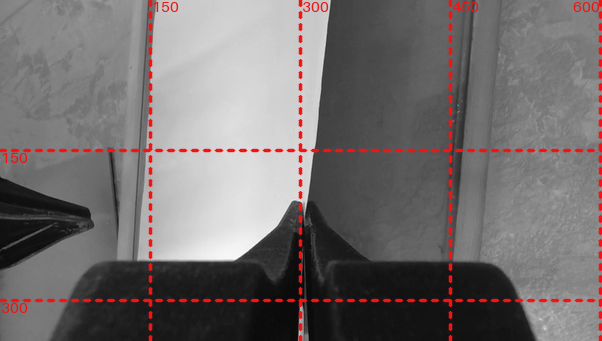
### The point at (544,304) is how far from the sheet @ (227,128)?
267 mm

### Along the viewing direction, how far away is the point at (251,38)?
270 mm

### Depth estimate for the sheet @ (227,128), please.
281 mm

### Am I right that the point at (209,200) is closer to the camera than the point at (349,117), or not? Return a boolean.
false

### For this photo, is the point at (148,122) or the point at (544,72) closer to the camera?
the point at (544,72)

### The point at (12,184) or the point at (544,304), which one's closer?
the point at (544,304)

